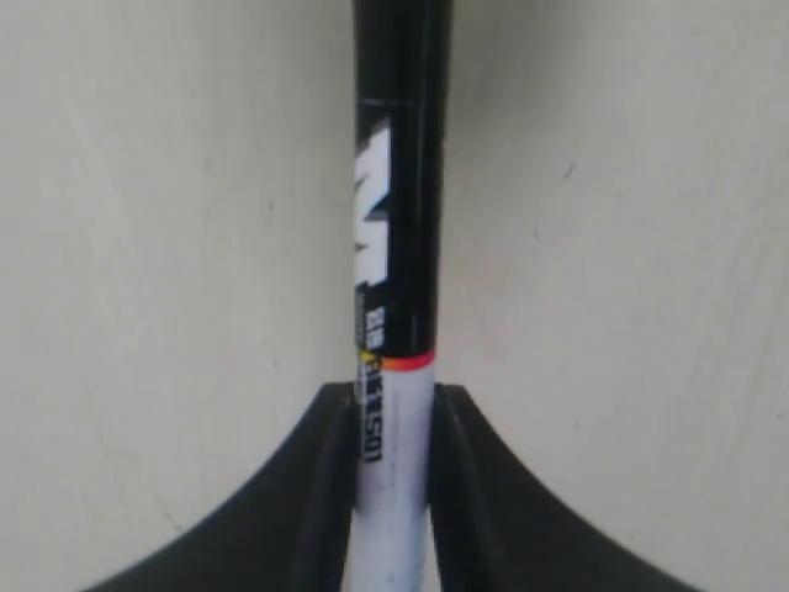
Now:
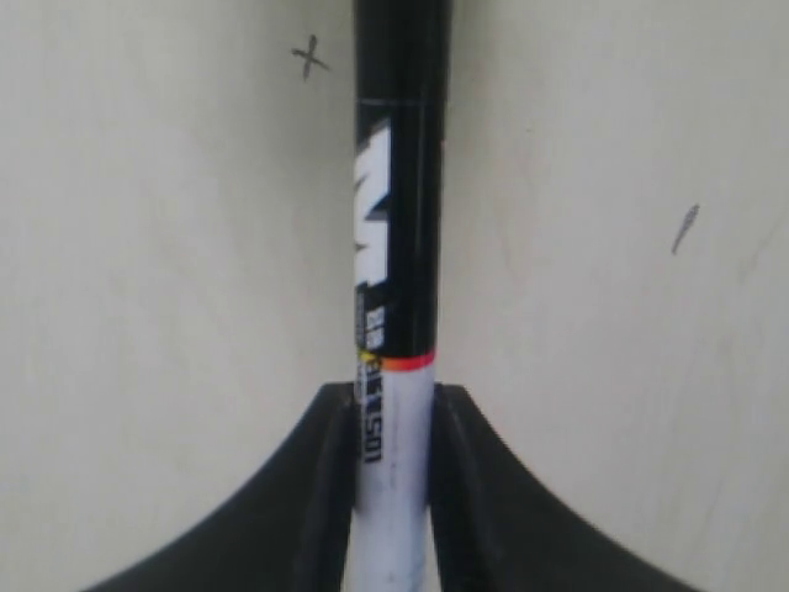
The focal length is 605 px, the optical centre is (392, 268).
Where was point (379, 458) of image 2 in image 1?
moved
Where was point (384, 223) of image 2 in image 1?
moved
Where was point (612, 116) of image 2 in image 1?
out of view
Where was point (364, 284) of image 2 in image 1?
moved
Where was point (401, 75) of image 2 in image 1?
moved
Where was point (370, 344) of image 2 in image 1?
moved
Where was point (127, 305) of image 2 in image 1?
out of view
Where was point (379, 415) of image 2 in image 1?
moved
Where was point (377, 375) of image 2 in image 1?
moved
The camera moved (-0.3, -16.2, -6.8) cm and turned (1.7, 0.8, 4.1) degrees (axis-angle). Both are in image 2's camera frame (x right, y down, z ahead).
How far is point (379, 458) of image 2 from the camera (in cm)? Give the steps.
Match in image 1: it moved, so can't triangulate
Depth ≈ 10.2 cm
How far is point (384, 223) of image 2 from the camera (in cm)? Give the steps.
Match in image 1: it moved, so can't triangulate
Depth ≈ 9.1 cm
